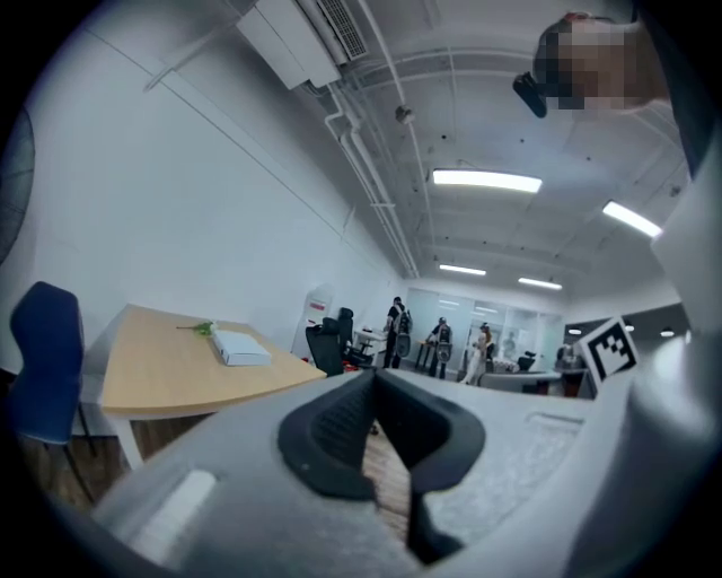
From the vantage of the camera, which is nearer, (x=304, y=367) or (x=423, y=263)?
(x=304, y=367)

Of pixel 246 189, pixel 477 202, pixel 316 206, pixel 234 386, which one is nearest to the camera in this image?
pixel 234 386

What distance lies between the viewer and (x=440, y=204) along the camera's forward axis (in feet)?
10.797

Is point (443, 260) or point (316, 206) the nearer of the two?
point (316, 206)

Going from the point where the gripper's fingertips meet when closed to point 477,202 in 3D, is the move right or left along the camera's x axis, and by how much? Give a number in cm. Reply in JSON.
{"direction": "right", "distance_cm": 219.6}

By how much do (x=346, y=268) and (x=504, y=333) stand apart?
15.579 ft

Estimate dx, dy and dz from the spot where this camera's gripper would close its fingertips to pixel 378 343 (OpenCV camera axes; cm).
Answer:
(19.9, 106.0, 311.6)

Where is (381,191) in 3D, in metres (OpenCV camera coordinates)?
(0.187, -1.293, 2.112)

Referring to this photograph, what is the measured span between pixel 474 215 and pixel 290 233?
3628 millimetres

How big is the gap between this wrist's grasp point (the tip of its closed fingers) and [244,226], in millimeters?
1648

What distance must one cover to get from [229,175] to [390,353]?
3479 mm

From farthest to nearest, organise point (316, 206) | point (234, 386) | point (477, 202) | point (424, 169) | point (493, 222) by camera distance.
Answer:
point (493, 222)
point (477, 202)
point (424, 169)
point (316, 206)
point (234, 386)

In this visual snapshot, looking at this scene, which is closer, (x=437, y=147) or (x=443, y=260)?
(x=437, y=147)

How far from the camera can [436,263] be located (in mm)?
5293

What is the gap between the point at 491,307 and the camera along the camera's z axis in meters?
4.373

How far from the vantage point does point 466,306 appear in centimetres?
467.2

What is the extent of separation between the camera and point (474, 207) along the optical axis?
302.2cm

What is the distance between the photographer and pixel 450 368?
4379 mm

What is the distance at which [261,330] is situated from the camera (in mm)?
1524

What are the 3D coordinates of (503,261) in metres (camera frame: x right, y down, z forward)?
(4.025, -0.764, 4.236)

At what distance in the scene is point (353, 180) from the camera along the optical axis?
2.502 m

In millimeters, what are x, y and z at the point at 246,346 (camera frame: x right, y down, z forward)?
(-666, 324, 789)

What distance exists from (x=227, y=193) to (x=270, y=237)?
555 millimetres

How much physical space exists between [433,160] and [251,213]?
2598 millimetres

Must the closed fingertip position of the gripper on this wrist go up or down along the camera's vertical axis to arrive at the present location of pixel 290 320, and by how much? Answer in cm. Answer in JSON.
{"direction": "down", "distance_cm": 33.3}

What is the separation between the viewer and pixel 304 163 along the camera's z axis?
161.0 cm

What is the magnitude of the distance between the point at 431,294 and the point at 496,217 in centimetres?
288.2
